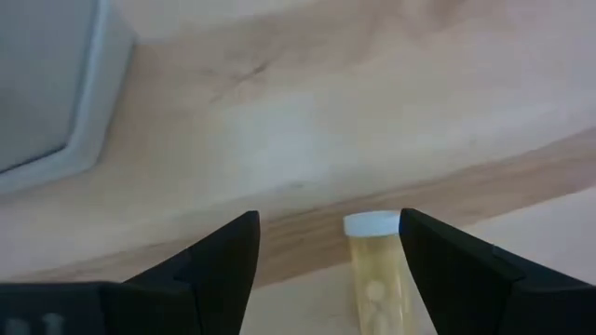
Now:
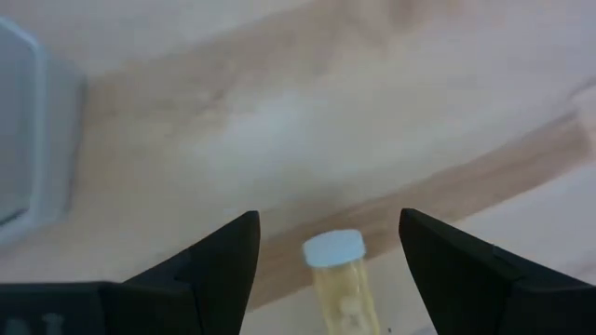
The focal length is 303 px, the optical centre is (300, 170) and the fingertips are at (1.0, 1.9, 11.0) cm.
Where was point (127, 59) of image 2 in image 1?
[178, 26]
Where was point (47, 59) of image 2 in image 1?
[108, 13]
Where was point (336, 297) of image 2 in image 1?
[366, 279]
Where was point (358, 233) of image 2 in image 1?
[395, 213]
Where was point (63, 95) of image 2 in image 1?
[115, 51]
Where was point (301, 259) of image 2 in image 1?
[340, 233]
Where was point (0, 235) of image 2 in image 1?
[31, 173]
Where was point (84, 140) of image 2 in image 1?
[126, 96]
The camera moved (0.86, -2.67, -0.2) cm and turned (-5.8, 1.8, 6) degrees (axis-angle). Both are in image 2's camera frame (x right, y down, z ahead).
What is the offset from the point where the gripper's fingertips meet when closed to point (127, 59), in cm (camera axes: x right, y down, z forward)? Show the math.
Match in image 1: (178, 26)
Lens distortion: small
With the camera's turn undone = (178, 26) rotated by (5.8, -1.8, -6) degrees = (143, -1)
Shift in y = -1 - 59 = -60 px
Pixels from centre = -1 - 170 = -171 px
Depth = (focal length · move down - pixels from centre · move ahead) / shift = (303 · (-2.67) - (-171) · (-0.2)) / (-60) = (-809.01 - 34.2) / (-60) = -843.21 / (-60) = 14.1 cm
Right of the camera ≈ -8.2 cm
Down from the camera ≈ -5.3 cm
Offset = (right, down, depth) - fingertips = (-8.2, -5.3, 14.1) - (1.0, 1.9, 11.0) = (-9.2, -7.2, 3.1) cm
Between the fingers? no
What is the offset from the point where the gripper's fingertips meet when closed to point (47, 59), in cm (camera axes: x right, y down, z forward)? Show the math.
Match in image 1: (108, 13)
Lens distortion: small
With the camera's turn undone = (108, 13) rotated by (5.8, -1.8, -6) degrees = (64, -8)
Shift in y = -8 - 59 = -67 px
Pixels from centre = -8 - 170 = -178 px
Depth = (focal length · move down - pixels from centre · move ahead) / shift = (303 · (-2.67) - (-178) · (-0.2)) / (-67) = (-809.01 - 35.6) / (-67) = -844.61 / (-67) = 12.6 cm
Right of the camera ≈ -10.7 cm
Down from the camera ≈ -4.7 cm
Offset = (right, down, depth) - fingertips = (-10.7, -4.7, 12.6) - (1.0, 1.9, 11.0) = (-11.7, -6.6, 1.6) cm
Between the fingers? no
